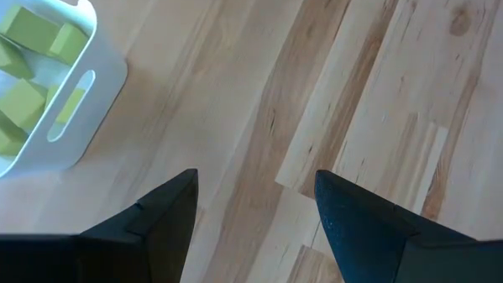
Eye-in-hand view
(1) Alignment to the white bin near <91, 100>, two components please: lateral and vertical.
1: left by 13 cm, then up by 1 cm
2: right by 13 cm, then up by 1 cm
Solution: 1
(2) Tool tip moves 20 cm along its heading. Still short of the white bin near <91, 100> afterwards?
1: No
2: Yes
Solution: 1
